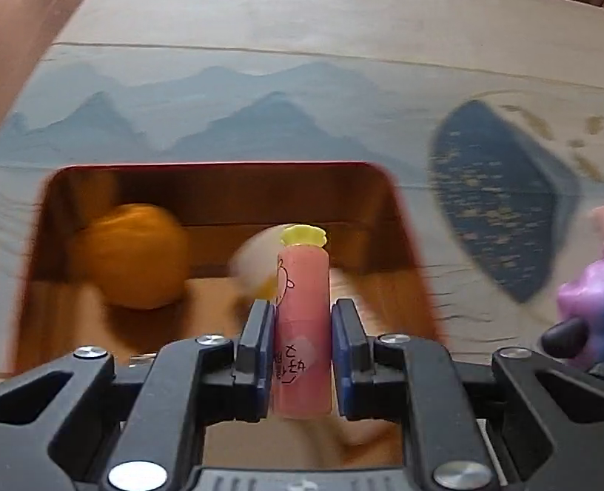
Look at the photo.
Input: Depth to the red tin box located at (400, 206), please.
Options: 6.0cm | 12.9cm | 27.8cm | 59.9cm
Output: 27.8cm
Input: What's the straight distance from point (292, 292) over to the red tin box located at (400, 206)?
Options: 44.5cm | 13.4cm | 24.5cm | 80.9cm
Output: 13.4cm
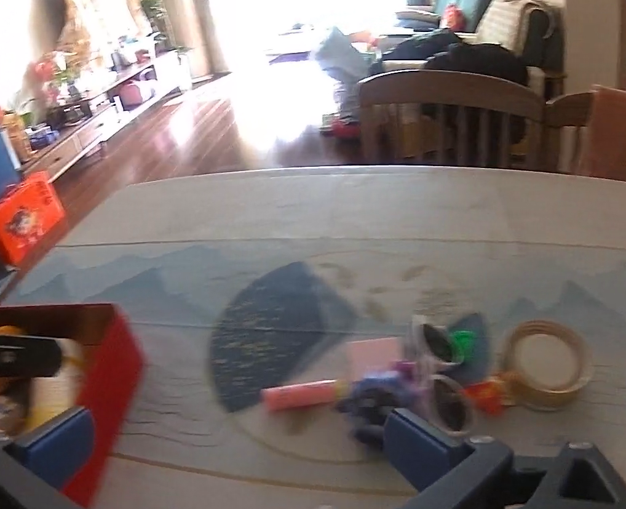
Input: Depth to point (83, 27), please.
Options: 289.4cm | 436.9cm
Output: 289.4cm
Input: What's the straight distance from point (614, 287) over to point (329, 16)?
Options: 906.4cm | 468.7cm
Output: 468.7cm
